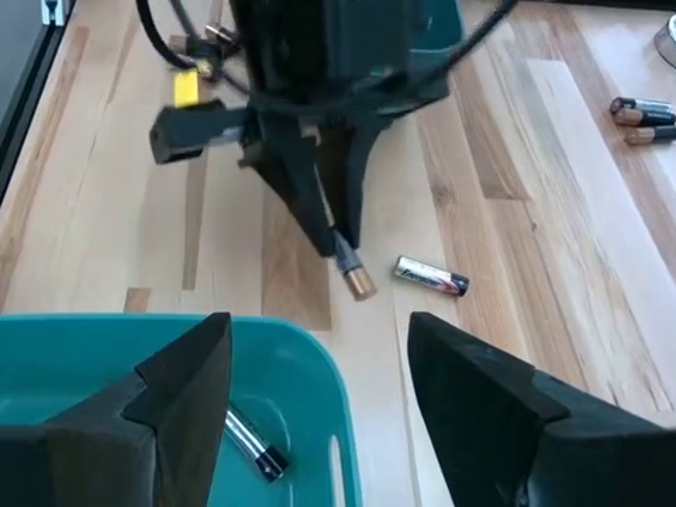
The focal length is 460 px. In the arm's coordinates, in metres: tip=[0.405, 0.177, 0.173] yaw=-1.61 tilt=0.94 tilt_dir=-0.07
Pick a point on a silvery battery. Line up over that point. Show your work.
Silvery battery: pixel (433, 276)
Spot straight below the gripper: (282, 453)
Gap right in the image ≈ 0.103 m
Gap up in the image ≈ 0.114 m
Image right, in the arm's axes = (cos(yaw), sin(yaw)) = (cos(-1.61), sin(-1.61)) = (-0.039, -0.999)
Image up, in the arm's axes = (-sin(yaw), cos(yaw)) = (0.999, -0.039)
Move = gap right × image right + gap up × image up = 0.103 × (-0.039, -0.999) + 0.114 × (0.999, -0.039) = (0.110, -0.107) m
New position = tip + move = (0.405, 0.177) + (0.110, -0.107) = (0.515, 0.070) m
Length of the move = √(0.110² + (-0.107)²) = 0.153 m
Already lined up (within 0.02 m)? 0.153 ≥ 0.02, so no
